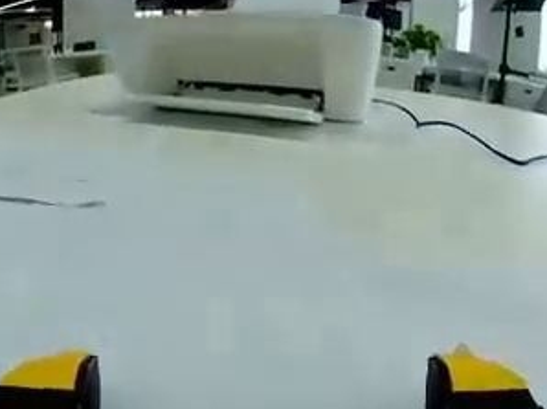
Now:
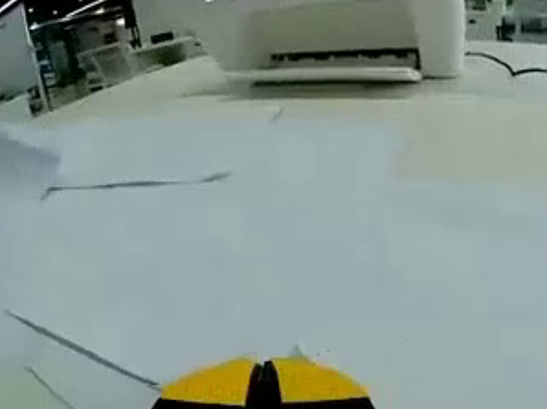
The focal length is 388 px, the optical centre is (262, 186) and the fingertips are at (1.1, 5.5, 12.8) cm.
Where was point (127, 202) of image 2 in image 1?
[11, 217]
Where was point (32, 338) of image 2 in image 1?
out of view
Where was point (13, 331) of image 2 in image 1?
out of view
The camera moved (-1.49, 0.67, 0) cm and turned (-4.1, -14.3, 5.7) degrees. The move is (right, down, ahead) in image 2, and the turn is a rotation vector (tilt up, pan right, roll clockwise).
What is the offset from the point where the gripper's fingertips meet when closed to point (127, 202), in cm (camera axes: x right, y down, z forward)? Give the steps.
Same point in image 1: (11, 217)
Lens distortion: too large to triangulate
Depth by eye ≈ 26.9 cm
Right of the camera ≈ -9.8 cm
Down from the camera ≈ 1.2 cm
Offset = (right, down, depth) - fingertips = (-9.8, 1.2, 26.9) - (1.1, 5.5, 12.8) = (-10.9, -4.3, 14.1) cm
Would the fingertips close on that exact spot? no
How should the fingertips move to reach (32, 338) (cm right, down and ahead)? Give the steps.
Same point in image 1: out of view, so can't triangulate
Depth by eye ≈ 14.7 cm
Right of the camera ≈ -10.7 cm
Down from the camera ≈ 7.1 cm
Offset = (right, down, depth) - fingertips = (-10.7, 7.1, 14.7) - (1.1, 5.5, 12.8) = (-11.8, 1.6, 1.9) cm
Would the fingertips close on that exact spot? no
